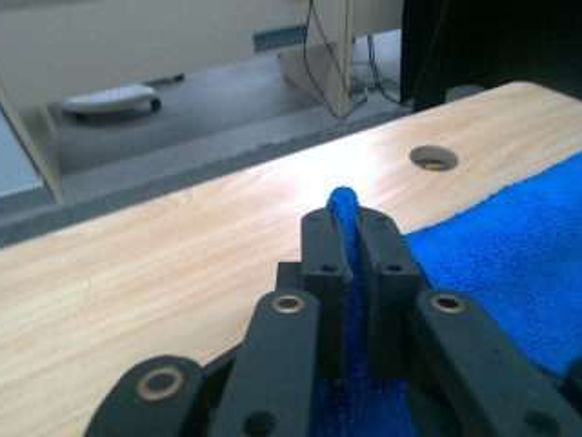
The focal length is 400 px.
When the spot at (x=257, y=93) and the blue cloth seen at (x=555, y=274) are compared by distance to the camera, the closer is the blue cloth seen at (x=555, y=274).
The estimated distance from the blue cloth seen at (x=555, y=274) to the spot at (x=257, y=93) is seventy-five inches.
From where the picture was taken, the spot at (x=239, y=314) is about eleven inches away.
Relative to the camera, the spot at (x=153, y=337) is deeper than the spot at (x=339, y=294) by seven inches.
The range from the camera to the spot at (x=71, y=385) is nine inches.
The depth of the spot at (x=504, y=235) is five inches.
